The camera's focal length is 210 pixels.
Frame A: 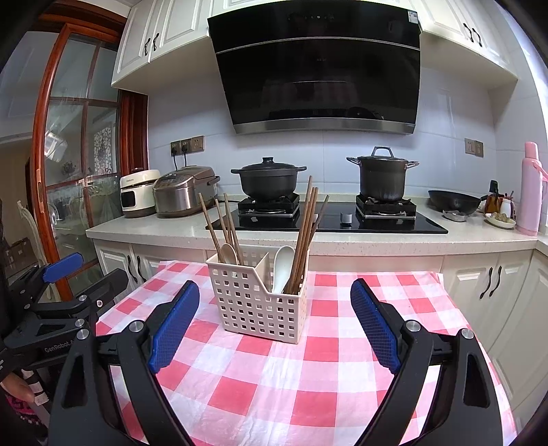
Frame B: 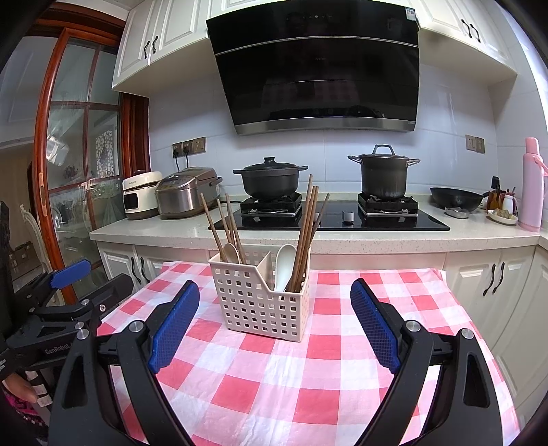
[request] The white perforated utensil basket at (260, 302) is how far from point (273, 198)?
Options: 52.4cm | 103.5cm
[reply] 52.4cm
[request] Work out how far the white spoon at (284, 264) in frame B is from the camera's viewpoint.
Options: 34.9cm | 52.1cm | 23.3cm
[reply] 34.9cm
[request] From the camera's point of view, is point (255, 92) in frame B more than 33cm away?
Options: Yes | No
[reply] Yes
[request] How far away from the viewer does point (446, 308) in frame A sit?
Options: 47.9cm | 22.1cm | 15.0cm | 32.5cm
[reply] 32.5cm
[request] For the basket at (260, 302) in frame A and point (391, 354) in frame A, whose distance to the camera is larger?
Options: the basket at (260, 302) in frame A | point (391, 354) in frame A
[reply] the basket at (260, 302) in frame A
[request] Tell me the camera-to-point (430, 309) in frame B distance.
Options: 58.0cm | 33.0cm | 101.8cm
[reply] 33.0cm
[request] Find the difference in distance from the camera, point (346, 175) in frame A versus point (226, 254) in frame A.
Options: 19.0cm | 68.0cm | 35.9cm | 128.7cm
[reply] 68.0cm
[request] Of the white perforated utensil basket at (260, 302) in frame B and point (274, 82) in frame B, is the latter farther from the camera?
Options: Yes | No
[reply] Yes
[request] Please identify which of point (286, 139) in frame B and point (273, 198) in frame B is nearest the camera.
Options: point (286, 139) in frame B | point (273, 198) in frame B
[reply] point (273, 198) in frame B
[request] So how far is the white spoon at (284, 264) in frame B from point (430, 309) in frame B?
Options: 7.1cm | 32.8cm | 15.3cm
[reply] 32.8cm
